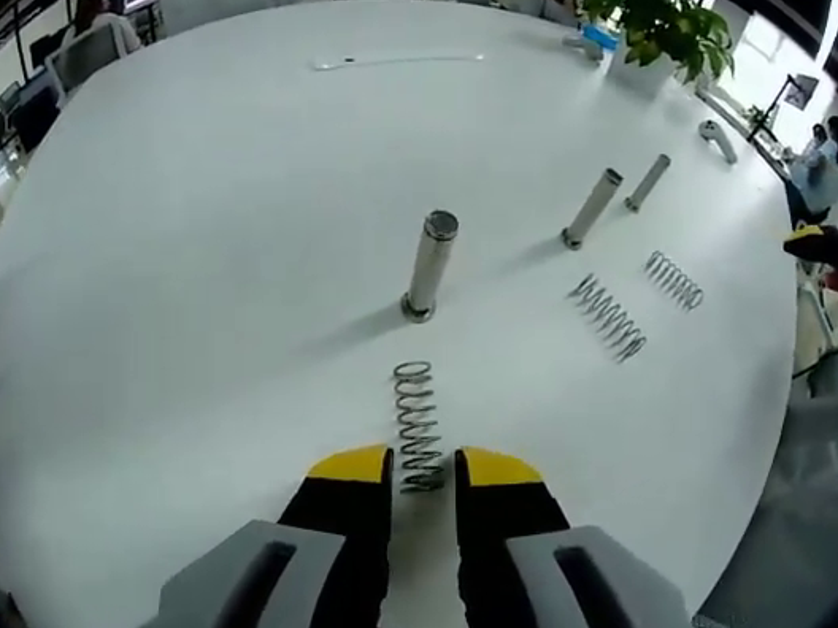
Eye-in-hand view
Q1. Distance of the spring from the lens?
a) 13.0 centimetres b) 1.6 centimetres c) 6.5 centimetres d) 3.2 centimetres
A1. a

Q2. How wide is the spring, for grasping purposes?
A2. 1.6 centimetres.

